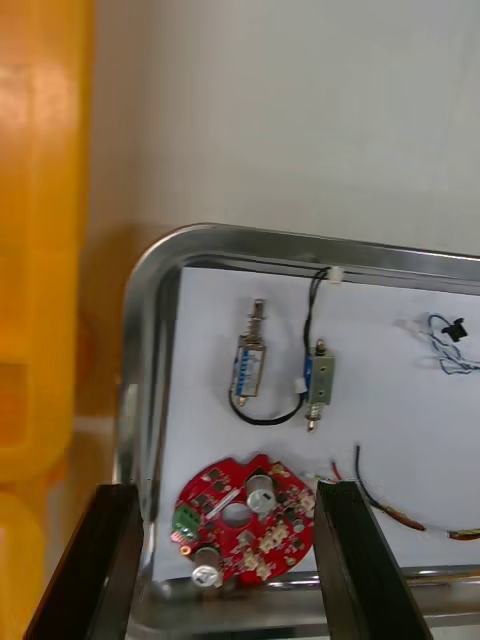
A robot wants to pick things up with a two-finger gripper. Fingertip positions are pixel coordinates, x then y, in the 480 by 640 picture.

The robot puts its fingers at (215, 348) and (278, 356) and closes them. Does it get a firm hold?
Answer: Yes

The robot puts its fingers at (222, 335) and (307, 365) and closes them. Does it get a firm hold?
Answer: No

